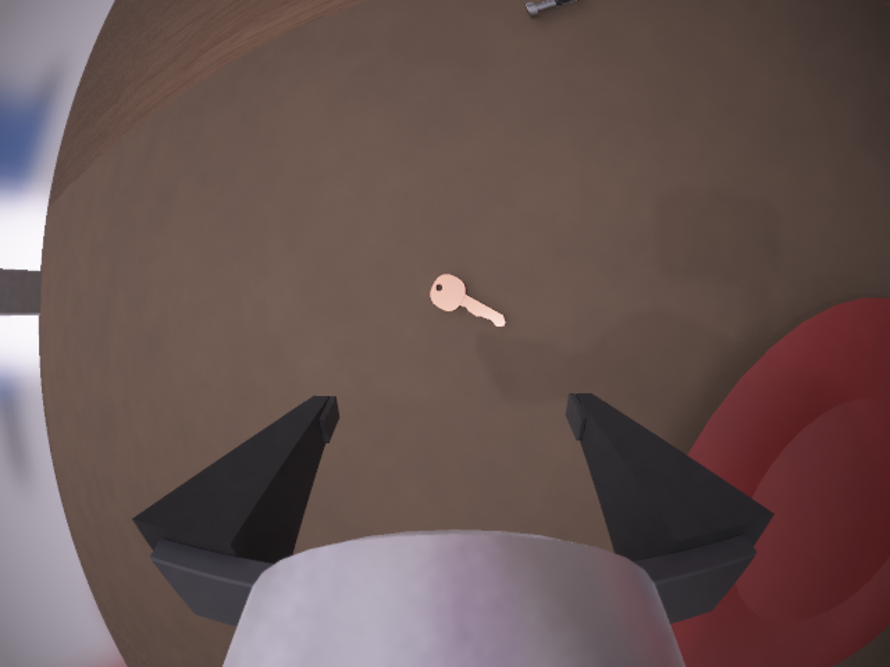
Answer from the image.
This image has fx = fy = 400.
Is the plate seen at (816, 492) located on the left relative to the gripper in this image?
nope

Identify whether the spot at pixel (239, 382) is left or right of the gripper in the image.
left

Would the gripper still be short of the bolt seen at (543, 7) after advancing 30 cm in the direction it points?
nope

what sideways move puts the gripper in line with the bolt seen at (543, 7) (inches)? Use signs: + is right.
2.2

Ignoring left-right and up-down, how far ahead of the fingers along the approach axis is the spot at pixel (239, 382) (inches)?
5.4

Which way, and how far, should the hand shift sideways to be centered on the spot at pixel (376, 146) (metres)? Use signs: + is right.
-0.048

